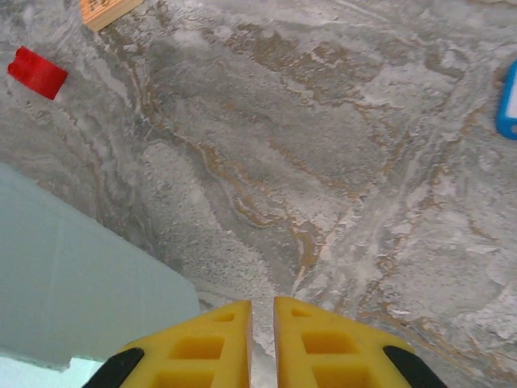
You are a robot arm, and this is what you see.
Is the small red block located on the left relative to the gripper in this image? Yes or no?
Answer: yes
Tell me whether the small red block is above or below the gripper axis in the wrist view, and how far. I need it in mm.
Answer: 49 mm up
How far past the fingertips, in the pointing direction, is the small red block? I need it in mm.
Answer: about 252 mm
